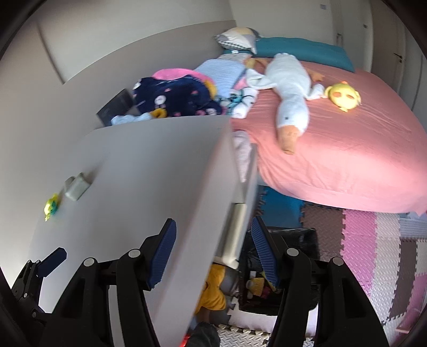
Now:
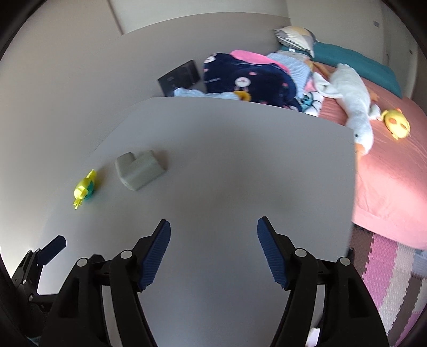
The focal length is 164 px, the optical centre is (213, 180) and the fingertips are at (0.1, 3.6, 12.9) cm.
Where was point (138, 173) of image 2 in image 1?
[73, 188]
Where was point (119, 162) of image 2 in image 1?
[66, 184]
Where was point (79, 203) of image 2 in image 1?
[48, 216]
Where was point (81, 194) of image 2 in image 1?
[48, 210]
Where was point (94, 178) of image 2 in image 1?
[56, 199]
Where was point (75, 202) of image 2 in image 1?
[46, 217]
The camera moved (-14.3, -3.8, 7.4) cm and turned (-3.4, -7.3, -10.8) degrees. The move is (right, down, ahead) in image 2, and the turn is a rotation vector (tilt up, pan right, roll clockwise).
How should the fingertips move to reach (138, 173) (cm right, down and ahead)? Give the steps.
In image 1: (73, 188)
Lens distortion: too large to triangulate
Depth by eye ≈ 19.0 cm
Right of the camera ≈ -9.5 cm
Down from the camera ≈ -0.9 cm
From the fingertips = (right, down, depth) - fingertips = (-9.5, -0.9, 19.0) - (0.1, 3.6, 12.9) = (-9.6, -4.5, 6.1) cm
Would the fingertips close on that exact spot? no
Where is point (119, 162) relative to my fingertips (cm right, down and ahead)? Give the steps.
In image 1: (66, 184)
Lens distortion: too large to triangulate
Depth by eye ≈ 20.6 cm
Right of the camera ≈ -13.4 cm
Down from the camera ≈ -2.5 cm
From the fingertips = (right, down, depth) - fingertips = (-13.4, -2.5, 20.6) - (0.1, 3.6, 12.9) = (-13.5, -6.1, 7.7) cm
Would the fingertips close on that exact spot? no
